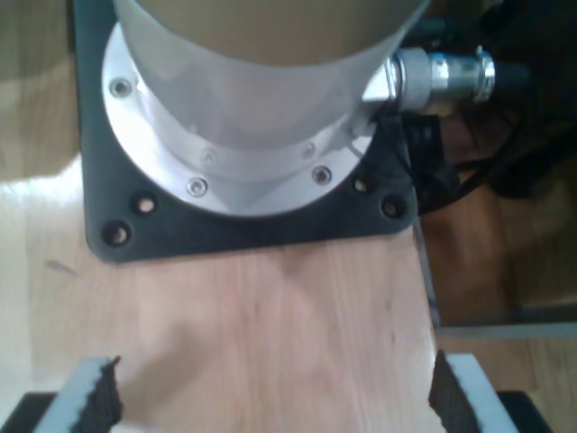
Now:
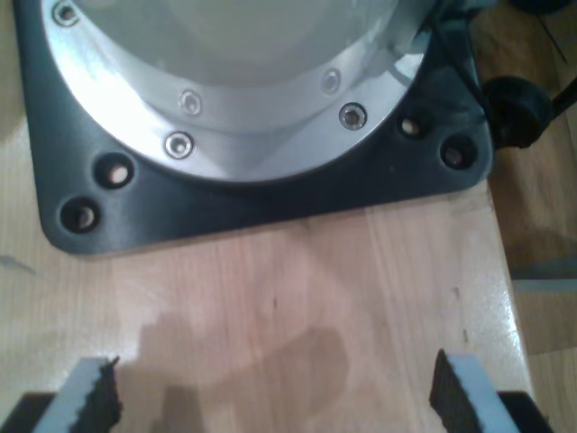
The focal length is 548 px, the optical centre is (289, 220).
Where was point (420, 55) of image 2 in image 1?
[369, 137]
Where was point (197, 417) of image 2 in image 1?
[193, 391]
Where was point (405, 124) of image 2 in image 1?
[357, 183]
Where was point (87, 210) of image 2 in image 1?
[121, 230]
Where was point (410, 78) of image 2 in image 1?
[362, 152]
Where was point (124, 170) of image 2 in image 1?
[151, 202]
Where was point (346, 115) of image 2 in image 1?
[317, 174]
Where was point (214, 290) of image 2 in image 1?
[211, 295]
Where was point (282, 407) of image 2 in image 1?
[257, 386]
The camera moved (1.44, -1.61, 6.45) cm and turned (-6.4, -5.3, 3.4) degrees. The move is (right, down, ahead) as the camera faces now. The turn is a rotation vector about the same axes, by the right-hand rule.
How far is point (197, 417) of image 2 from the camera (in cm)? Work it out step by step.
Match in image 1: (193, 391)
Lens distortion: small
Without the rotation = (193, 391) rotated by (6.4, 5.3, -3.4) degrees = (255, 328)
Parallax in y = 328 - 417 = -89 px
Pixels from centre = 328 - 220 = 108 px
Depth = (focal length * move down - pixels from centre * move ahead) / parallax = (548 * (-1.61) - 108 * 6.45) / (-89) = (-882.28 - 696.6) / (-89) = -1578.88 / (-89) = 17.7 cm
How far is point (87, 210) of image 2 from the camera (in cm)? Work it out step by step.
Match in image 1: (121, 230)
Lens distortion: small
Without the rotation = (121, 230) rotated by (6.4, 5.3, -3.4) degrees = (174, 177)
Parallax in x = 174 - 87 = 87 px
Pixels from centre = 174 - 289 = -115 px
Depth = (focal length * move right - pixels from centre * move ahead) / parallax = (548 * 1.44 - (-115) * 6.45) / 87 = (789.12 - (-741.75)) / 87 = 1530.87 / 87 = 17.6 cm
